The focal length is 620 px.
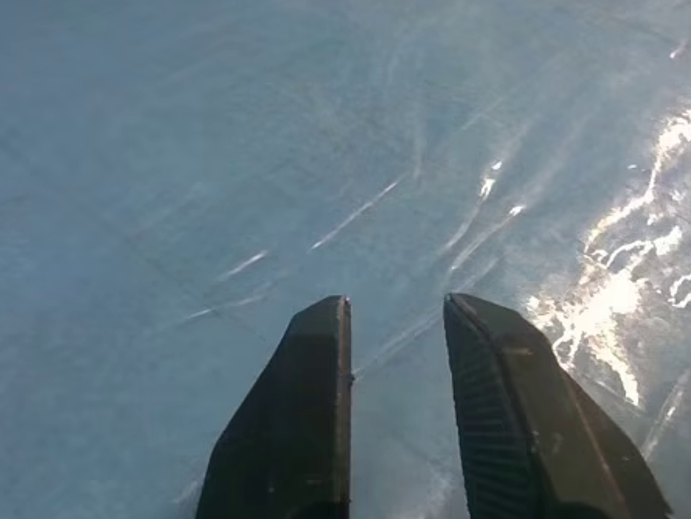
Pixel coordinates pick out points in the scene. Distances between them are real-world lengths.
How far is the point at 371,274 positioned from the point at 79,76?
132 mm

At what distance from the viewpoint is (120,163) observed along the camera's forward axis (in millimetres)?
190

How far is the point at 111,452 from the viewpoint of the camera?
0.128 metres

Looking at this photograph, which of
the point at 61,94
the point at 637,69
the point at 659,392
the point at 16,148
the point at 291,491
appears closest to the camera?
the point at 291,491

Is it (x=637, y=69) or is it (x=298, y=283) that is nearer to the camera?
(x=298, y=283)

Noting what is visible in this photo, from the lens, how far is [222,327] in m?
0.155

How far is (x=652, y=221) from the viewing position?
21.5 centimetres

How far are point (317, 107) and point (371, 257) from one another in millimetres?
75

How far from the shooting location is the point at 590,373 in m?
0.164

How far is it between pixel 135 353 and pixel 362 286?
0.207ft

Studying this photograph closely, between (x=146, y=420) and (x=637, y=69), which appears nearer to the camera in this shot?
(x=146, y=420)

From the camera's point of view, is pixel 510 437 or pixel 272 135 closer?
pixel 510 437

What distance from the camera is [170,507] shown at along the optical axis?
0.404 ft

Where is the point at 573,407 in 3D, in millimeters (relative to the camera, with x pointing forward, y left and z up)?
(71, -26, -17)

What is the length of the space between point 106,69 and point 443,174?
0.426 feet

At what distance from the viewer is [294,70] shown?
243mm

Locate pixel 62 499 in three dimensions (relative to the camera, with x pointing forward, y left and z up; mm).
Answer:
(120, 57, -48)

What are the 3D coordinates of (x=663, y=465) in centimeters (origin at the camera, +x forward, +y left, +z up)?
(14.9, -7.7, -5.0)

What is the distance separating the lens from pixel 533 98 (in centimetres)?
26.1

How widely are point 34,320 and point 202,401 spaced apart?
4.7cm

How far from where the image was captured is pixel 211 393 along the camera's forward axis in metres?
0.142

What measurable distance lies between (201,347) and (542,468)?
0.339 ft

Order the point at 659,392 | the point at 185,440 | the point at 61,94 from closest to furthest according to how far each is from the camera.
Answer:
1. the point at 185,440
2. the point at 659,392
3. the point at 61,94
